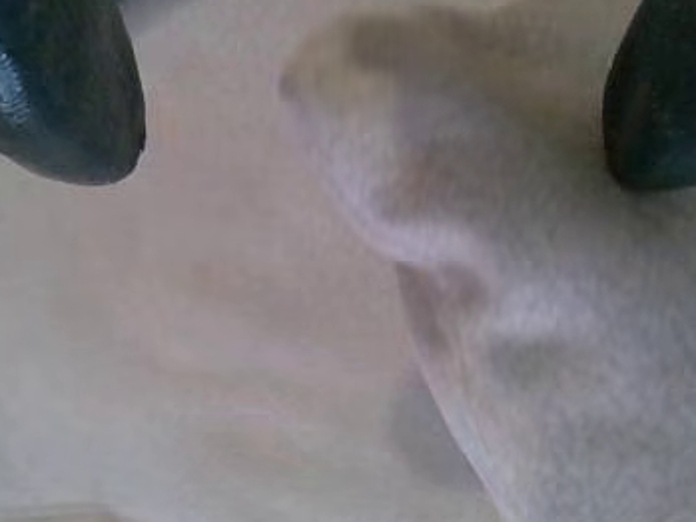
Input: Of the point at (250, 331) and the point at (595, 295), which is a longer way from the camera?
Options: the point at (595, 295) | the point at (250, 331)
Output: the point at (250, 331)
Input: Pick the nearer of the point at (381, 485) and the point at (549, 6).
Options: the point at (381, 485) | the point at (549, 6)
Output: the point at (549, 6)
Input: If I drew a straight line from the point at (595, 295) to the point at (381, 485), how long would it be?
Options: 8 inches | 26 inches | 15 inches | 47 inches
Output: 8 inches
Input: Looking at this photo, what's the depth of the point at (441, 477)?
Options: 5 inches | 11 inches
Output: 11 inches
Input: Estimate the camera's range to the point at (310, 513).
Options: 13 inches | 9 inches
Output: 13 inches
Input: Estimate how far from the lens the point at (150, 445) is.
Options: 8 inches | 46 inches | 14 inches | 26 inches
Output: 14 inches
Input: What distance separates the point at (310, 513) from the point at (549, 6)?
Options: 10 inches | 18 inches | 32 inches | 6 inches
Output: 10 inches
